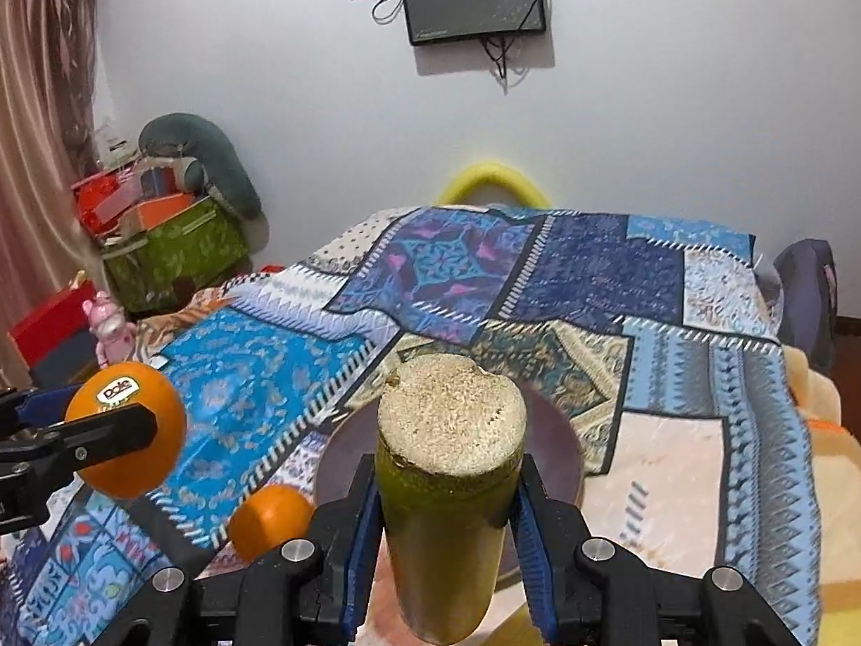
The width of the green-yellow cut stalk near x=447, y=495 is 30 mm.
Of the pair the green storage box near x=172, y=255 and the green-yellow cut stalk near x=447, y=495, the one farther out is the green storage box.
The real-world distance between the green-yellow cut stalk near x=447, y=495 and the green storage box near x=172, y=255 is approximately 1551 mm.
